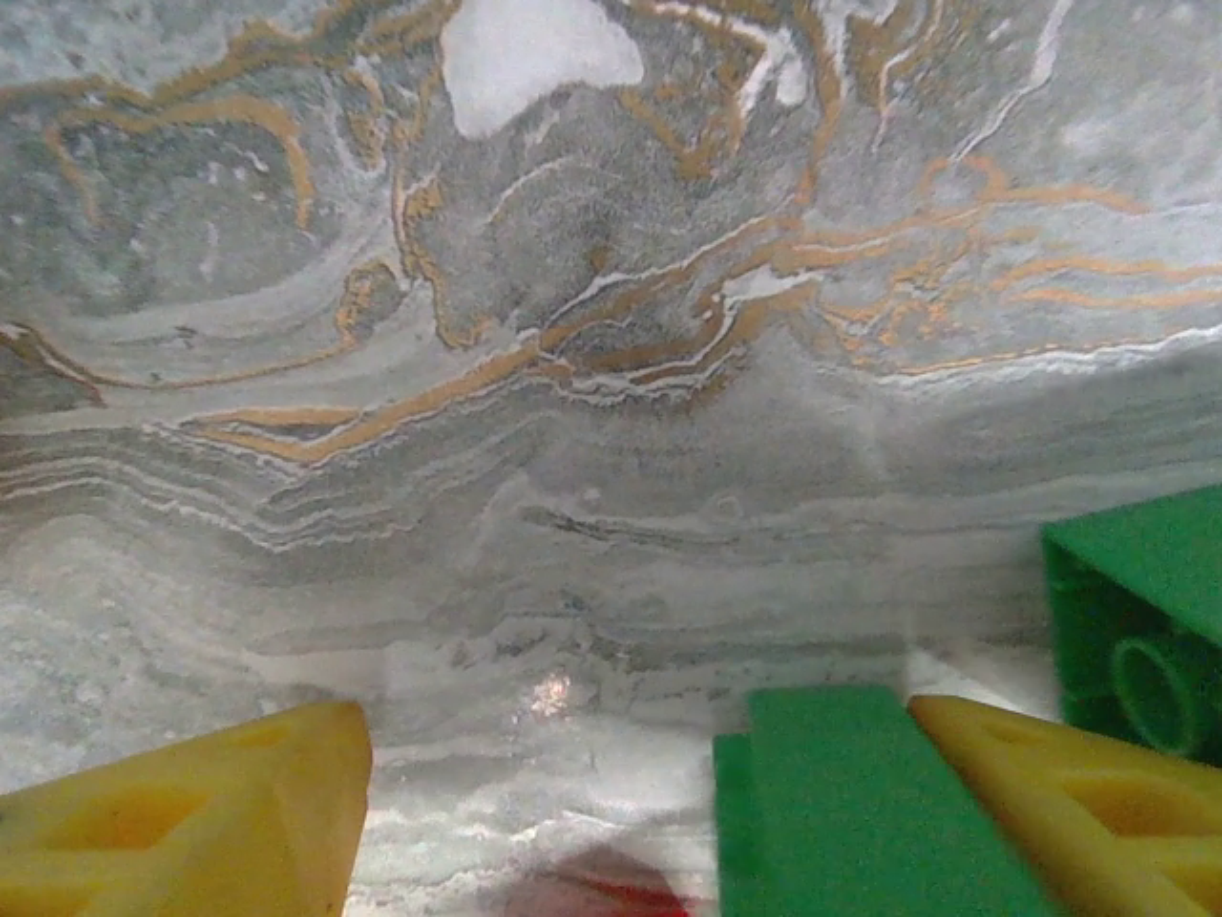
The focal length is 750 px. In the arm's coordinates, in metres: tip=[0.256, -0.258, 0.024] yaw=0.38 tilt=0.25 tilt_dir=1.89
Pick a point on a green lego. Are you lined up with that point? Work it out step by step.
Green lego: at (841, 805)
Where the gripper would land: (629, 708)
Gap right in the picture: about 0.020 m
Gap up in the picture: about 0.006 m, after correcting for the viewing angle (in raw pixels, the point is below the landing spot)
Picture right, in the arm's axes = (cos(yaw), sin(yaw)) = (cos(0.38), sin(0.38)) = (0.929, 0.371)
Picture up, in the arm's axes = (-sin(yaw), cos(yaw)) = (-0.371, 0.929)
Move = gap right * picture right + gap up * picture up = 0.020 * (0.929, 0.371) + 0.006 * (-0.371, 0.929) = (0.016, 0.013) m
Target = tip + move = (0.256, -0.258) + (0.016, 0.013) = (0.272, -0.245) m
Distance to move = sqrt(0.016^2 + 0.013^2) = 0.021 m
Lined up (within 0.02 m)? 0.021 >= 0.02, so no
